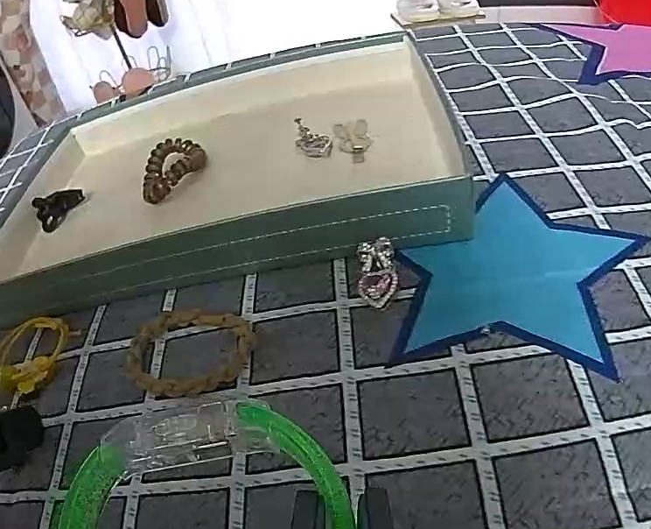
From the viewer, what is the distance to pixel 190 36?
72.32 inches

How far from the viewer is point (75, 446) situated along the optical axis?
8.14 inches

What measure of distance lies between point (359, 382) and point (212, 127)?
269mm

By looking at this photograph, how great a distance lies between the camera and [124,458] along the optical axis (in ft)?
0.43

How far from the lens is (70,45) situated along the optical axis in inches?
72.27

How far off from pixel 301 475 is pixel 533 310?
0.11 metres

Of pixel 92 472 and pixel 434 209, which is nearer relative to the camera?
pixel 92 472

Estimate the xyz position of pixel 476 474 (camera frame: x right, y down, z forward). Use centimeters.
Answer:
(5.0, 6.7, 16.2)

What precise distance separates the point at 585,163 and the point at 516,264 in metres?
0.10

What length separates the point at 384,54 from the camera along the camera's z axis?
38.6 cm

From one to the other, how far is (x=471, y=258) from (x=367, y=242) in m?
0.05

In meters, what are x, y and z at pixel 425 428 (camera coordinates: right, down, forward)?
(0.035, 0.056, 0.179)

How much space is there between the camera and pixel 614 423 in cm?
16.3

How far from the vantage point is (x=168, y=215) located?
1.034 feet

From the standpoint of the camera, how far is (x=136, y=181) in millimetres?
363

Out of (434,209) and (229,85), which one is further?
(229,85)

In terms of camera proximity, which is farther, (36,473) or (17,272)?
(17,272)

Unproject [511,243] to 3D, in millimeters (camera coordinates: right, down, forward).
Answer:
(85, -12, 240)

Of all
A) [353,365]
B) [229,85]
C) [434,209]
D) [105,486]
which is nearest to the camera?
[105,486]

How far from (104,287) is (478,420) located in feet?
0.64

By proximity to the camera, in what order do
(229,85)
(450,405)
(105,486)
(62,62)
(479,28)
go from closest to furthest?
1. (105,486)
2. (450,405)
3. (229,85)
4. (479,28)
5. (62,62)

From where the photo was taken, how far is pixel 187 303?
25.7 cm

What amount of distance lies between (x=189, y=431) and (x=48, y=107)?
6.747 feet
